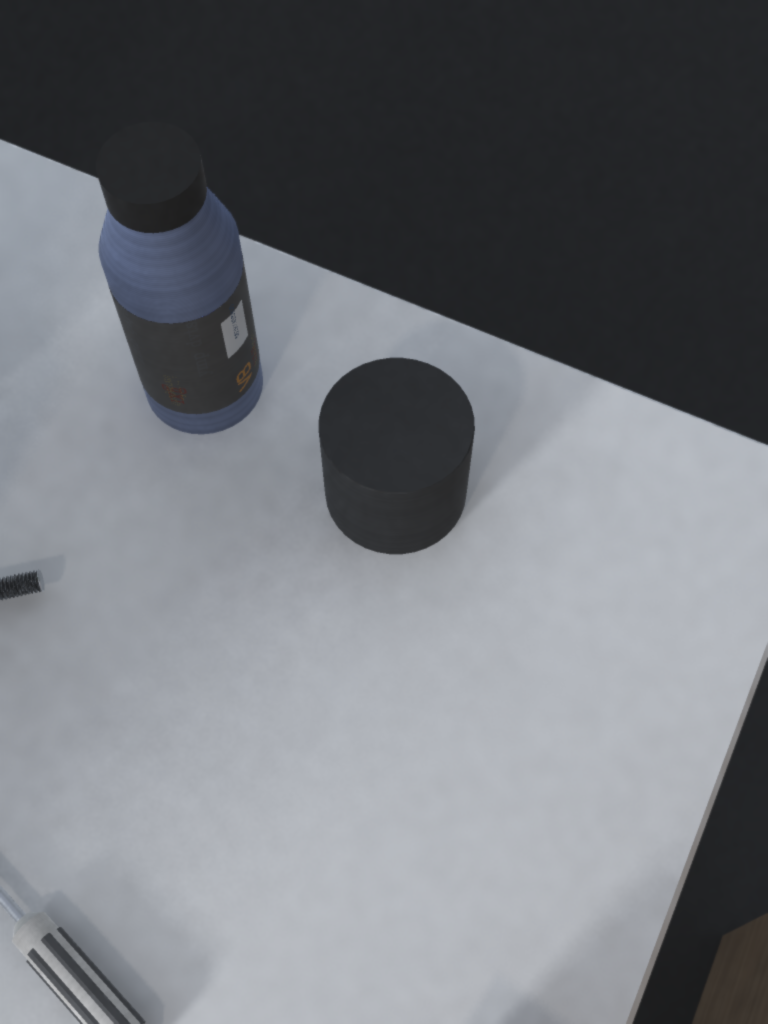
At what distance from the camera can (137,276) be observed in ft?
1.24

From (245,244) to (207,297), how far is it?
0.11 meters

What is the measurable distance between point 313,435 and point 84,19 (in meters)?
1.42

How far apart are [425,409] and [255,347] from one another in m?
0.07

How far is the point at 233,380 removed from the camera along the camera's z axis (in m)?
0.44

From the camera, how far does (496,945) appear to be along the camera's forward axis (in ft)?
1.26

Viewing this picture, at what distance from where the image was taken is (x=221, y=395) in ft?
1.44

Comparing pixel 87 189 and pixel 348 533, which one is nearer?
pixel 348 533

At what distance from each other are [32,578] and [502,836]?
0.18m

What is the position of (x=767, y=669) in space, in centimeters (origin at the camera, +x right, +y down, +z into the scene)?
(39.3, 16.2, 129.1)

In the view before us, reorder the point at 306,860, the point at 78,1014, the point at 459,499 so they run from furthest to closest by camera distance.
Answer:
the point at 459,499 → the point at 306,860 → the point at 78,1014

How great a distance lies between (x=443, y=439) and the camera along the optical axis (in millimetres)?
403

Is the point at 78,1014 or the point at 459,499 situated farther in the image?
the point at 459,499

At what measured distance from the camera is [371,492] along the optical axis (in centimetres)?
39.8

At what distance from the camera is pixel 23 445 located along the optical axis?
45.8 centimetres

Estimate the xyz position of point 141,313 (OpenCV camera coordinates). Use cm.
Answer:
(-7.6, -6.2, 39.3)

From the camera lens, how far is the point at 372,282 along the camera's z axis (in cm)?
149.7
